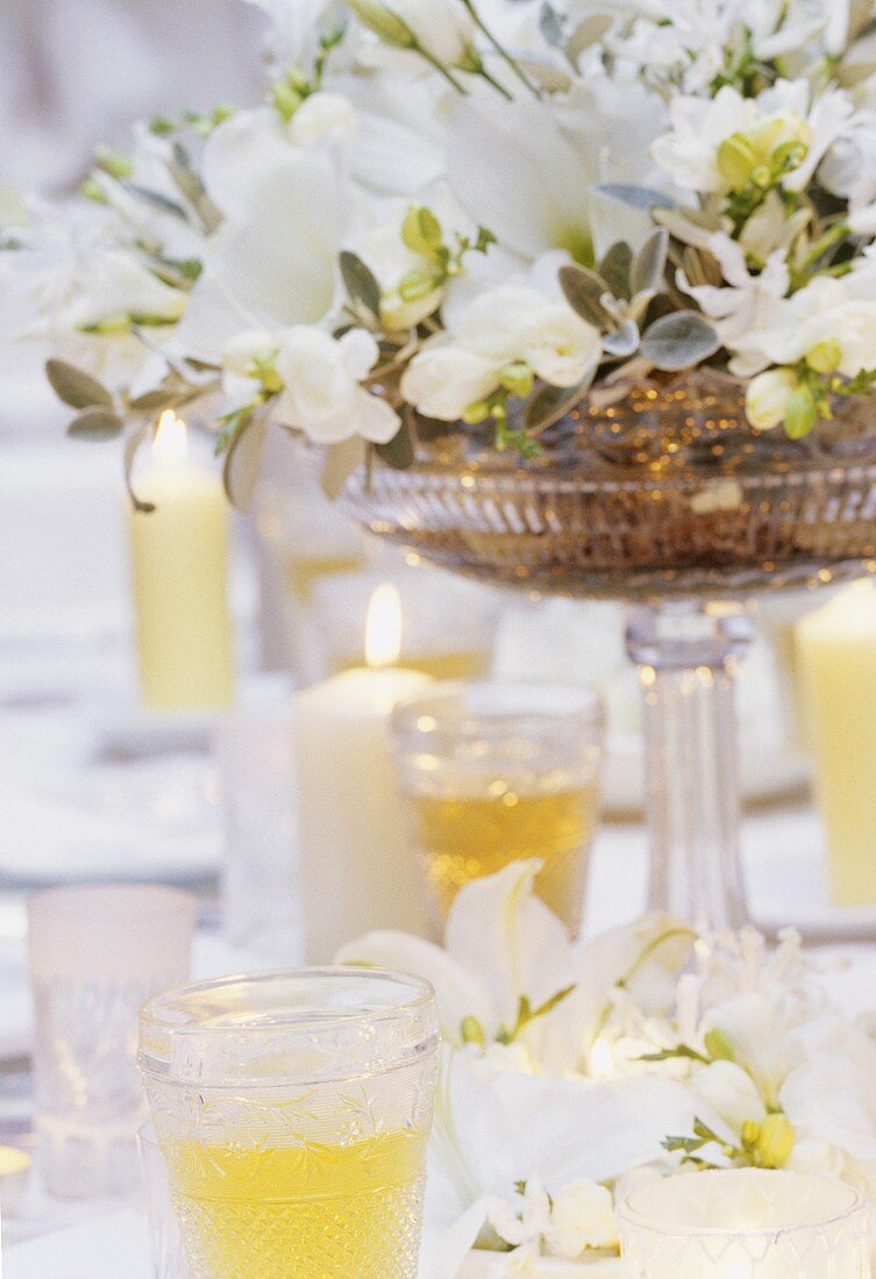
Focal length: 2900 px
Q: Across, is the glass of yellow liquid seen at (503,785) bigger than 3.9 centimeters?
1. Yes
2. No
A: 1
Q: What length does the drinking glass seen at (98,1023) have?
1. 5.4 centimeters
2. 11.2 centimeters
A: 2
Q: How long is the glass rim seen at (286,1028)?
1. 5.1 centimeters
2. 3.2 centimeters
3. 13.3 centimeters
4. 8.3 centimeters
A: 4
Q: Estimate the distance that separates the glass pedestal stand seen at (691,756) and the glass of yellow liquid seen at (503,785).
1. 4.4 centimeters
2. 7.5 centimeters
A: 2
